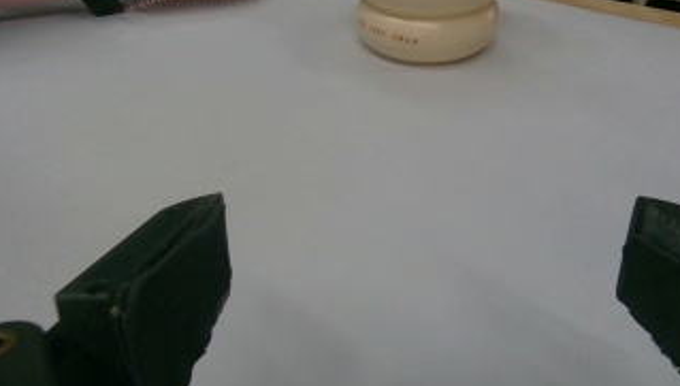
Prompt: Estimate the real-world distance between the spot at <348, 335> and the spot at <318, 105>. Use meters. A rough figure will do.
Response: 0.16 meters

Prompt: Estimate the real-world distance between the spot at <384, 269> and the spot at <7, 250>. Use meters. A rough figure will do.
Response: 0.16 meters

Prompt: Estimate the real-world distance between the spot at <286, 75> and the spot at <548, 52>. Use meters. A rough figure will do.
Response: 0.19 meters

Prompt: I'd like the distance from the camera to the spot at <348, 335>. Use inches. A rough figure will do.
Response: 7 inches

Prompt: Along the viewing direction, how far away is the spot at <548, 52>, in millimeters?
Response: 322 millimeters

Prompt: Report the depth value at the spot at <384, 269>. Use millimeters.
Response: 186 millimeters

